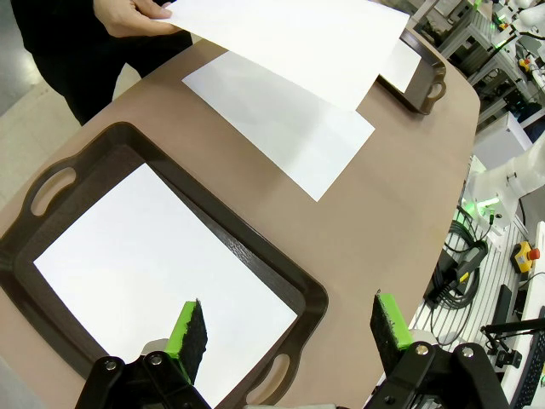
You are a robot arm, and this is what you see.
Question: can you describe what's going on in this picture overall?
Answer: a person in dark clothes is holding a white sheet over a table, with another sheet lying below it. there are dark brown trays with white sheets in them, and two gripper fingers with green parts show at the bottom. robot equipment and cables can be seen off to the right.

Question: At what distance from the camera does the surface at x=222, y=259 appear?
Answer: 39.6 centimeters

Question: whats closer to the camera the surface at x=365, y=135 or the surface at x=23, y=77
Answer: the surface at x=365, y=135

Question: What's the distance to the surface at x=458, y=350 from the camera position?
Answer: 8.1 centimeters

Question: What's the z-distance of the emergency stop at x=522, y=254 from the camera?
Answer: 77.7 centimeters

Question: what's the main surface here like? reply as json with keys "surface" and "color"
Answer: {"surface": "table", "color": "tan"}

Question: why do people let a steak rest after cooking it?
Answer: so it keeps more of its juices

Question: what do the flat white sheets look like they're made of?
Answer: they look like they're made of paper.

